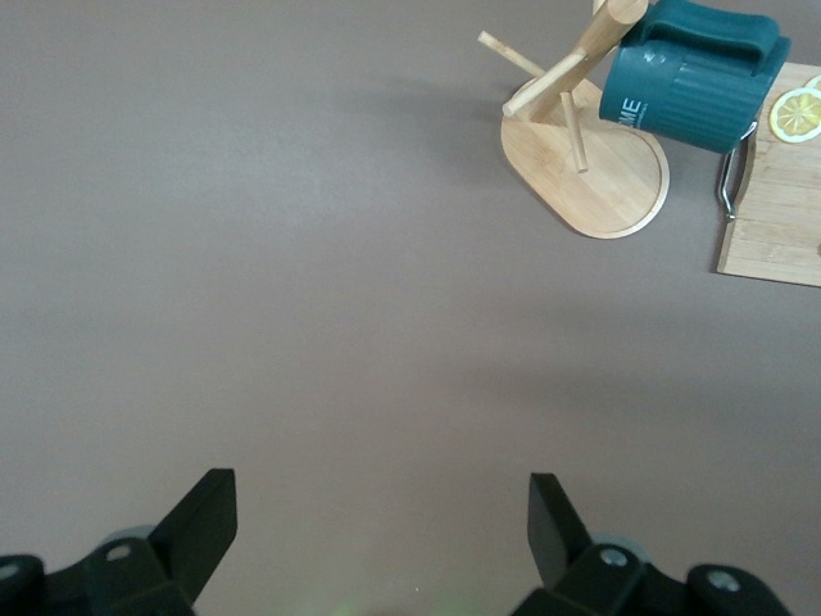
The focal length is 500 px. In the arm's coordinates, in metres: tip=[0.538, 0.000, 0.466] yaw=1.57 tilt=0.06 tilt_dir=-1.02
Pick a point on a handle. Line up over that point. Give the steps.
Handle: pixel (702, 26)
Going straight down, the gripper lands at: (426, 317)
Offset right in the picture ≈ 0.180 m
Offset up in the picture ≈ 0.215 m
Picture right, in the arm's axes = (cos(yaw), sin(yaw)) = (cos(1.57), sin(1.57)) = (0.001, 1.000)
Picture up, in the arm's axes = (-sin(yaw), cos(yaw)) = (-1.000, 0.001)
Move = offset right · picture right + offset up · picture up = 0.180 · (0.001, 1.000) + 0.215 · (-1.000, 0.001) = (-0.215, 0.180) m
Goal = tip + move = (0.538, 0.000) + (-0.215, 0.180) = (0.323, 0.180) m
Distance to move = √((-0.215)² + 0.180²) = 0.280 m
Lined up before moving (within 0.02 m)? 0.280 ≥ 0.02, so no
